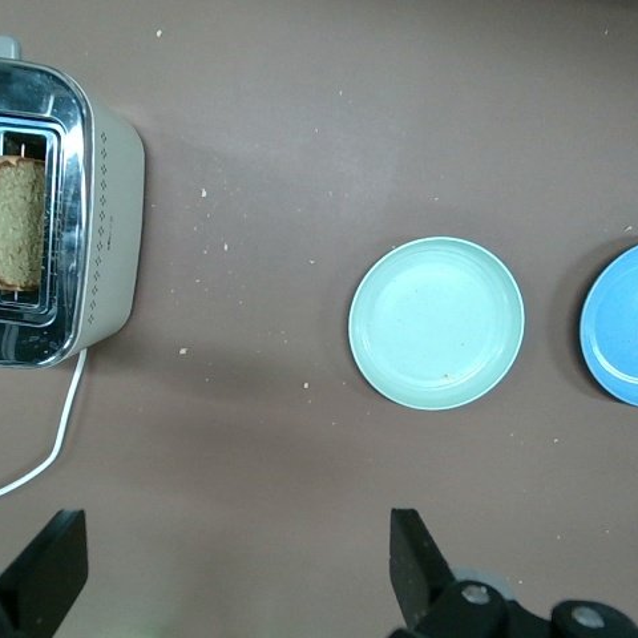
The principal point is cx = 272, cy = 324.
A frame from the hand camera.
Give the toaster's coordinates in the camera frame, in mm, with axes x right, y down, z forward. (-148, -86, 450)
